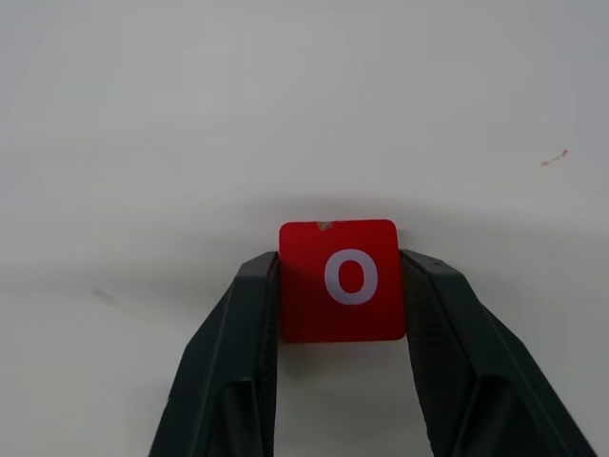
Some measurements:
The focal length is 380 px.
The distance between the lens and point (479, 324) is 65 mm.
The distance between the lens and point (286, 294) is 91 mm.
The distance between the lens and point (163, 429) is 55 mm.
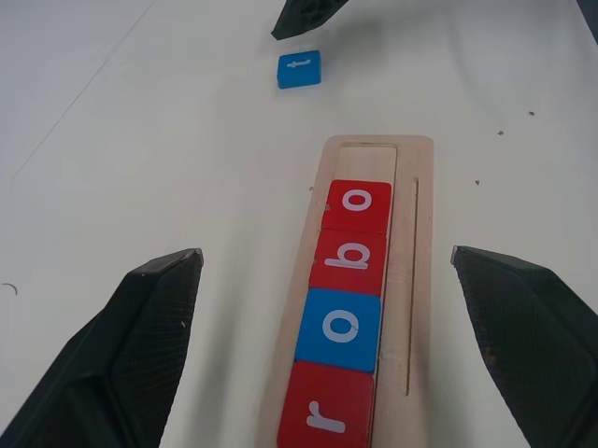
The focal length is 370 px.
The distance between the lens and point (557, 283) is 71 mm.
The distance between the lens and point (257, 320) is 151 mm.
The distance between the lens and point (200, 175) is 212 mm.
